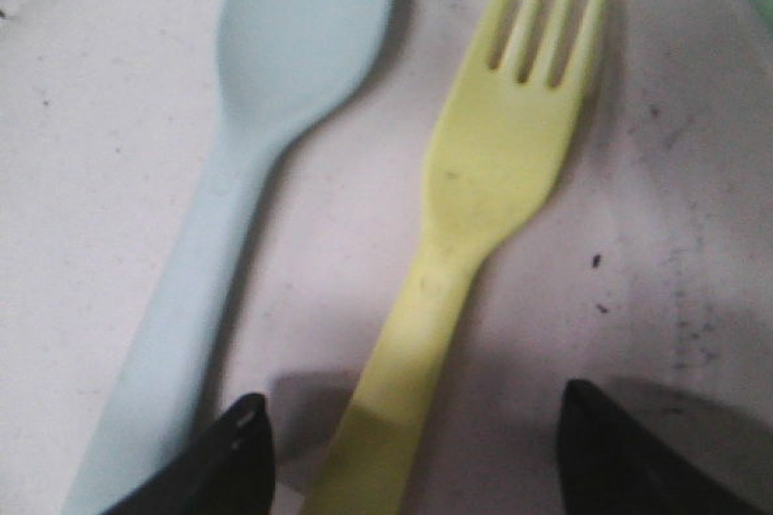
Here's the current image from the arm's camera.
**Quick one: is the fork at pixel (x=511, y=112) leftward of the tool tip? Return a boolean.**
false

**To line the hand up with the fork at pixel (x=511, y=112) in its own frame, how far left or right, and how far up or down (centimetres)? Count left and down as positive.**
(-1.5, -5.5)

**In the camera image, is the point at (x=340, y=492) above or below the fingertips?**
below

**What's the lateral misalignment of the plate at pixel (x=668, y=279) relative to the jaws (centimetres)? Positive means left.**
-4.5

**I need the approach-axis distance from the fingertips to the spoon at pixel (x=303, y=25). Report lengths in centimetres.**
2.6

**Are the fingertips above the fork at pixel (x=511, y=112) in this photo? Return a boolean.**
false

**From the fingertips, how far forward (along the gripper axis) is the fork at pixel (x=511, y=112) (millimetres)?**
20

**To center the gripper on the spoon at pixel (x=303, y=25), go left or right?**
left

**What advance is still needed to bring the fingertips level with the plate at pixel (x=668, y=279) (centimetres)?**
1.6

